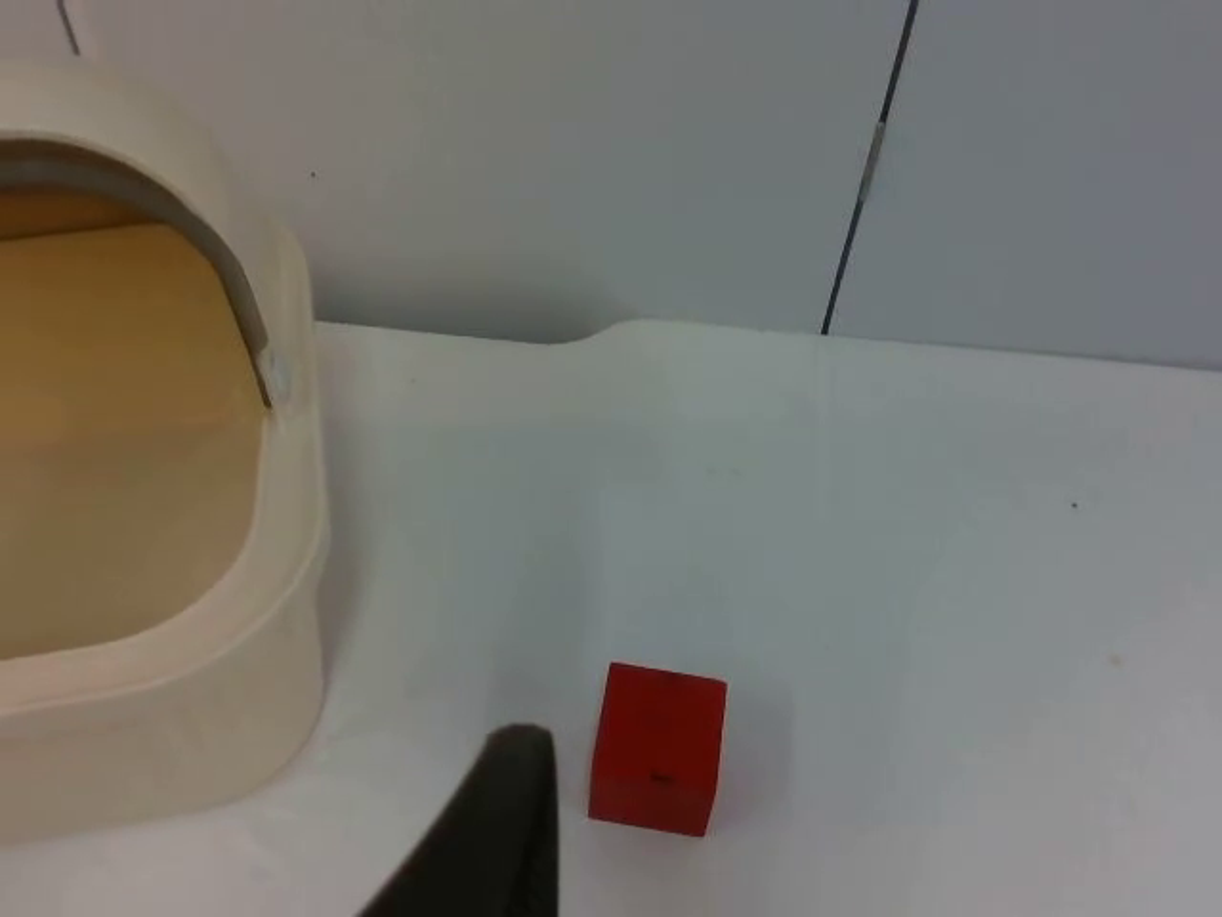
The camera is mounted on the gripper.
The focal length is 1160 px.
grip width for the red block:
5.0 cm.
